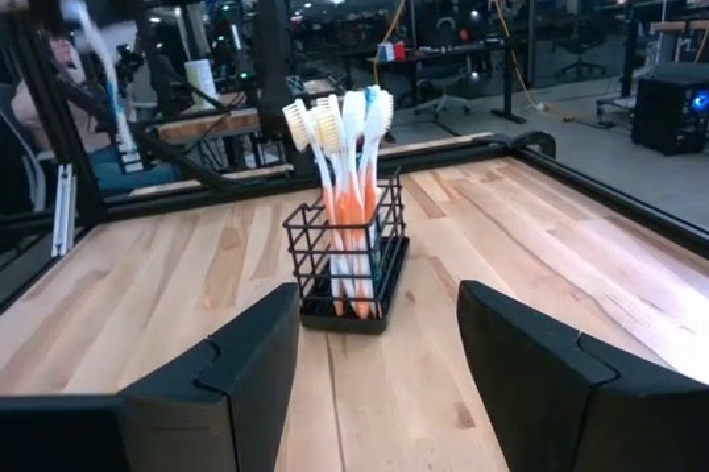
(1) The toothbrush at 299,121 is the target. How far do I shift sideways and vertically to align in metres? Roughly is fine.
Solution: 0.04 to the left, then 0.02 up
(2) How far past the fingertips, in the pointing direction, is the toothbrush at 299,121 in metres? Roughly is fine.
Solution: 0.21
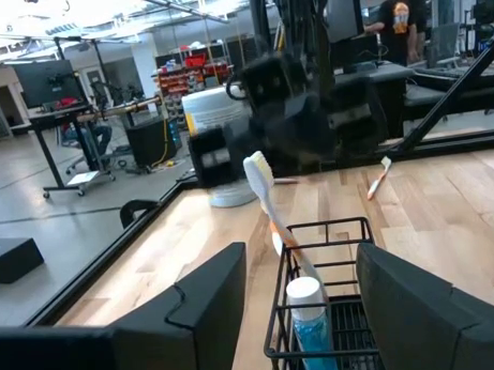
(3) The white cap at 303,289 is the target. How far do I shift sideways and vertically to align in metres? Roughly is fine.
Solution: 0.01 to the right, then 0.09 down
(4) How far past the fingertips, in the pointing direction, is the white cap at 303,289 in metres? Roughly is fine.
Solution: 0.11
